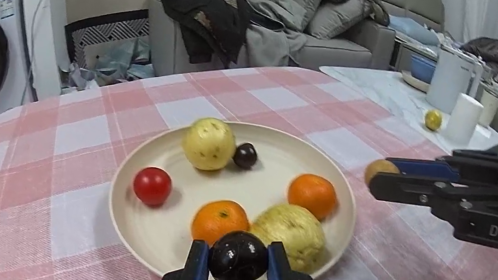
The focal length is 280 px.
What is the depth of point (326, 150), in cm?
32.5
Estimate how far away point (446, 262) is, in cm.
19.9
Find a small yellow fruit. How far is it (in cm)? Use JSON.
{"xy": [433, 118], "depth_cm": 60.4}
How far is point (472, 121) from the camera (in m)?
0.545
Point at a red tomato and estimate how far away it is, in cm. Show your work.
Location: (151, 184)
Endpoints: (138, 172), (166, 199)
Span in the image = √((166 - 138)² + (199 - 172)²) = 39 px
Physical span ≈ 3.1 cm
Depth = focal length · physical span / span in the image = 280 · 3.1 / 39 = 22.3 cm
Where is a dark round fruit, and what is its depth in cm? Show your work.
Location: (238, 257)
Endpoints: (212, 274), (263, 243)
Span in the image = √((263 - 212)² + (274 - 243)²) = 60 px
Physical span ≈ 2.5 cm
Depth = focal length · physical span / span in the image = 280 · 2.5 / 60 = 11.7 cm
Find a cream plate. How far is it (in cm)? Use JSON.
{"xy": [156, 235], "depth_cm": 20.4}
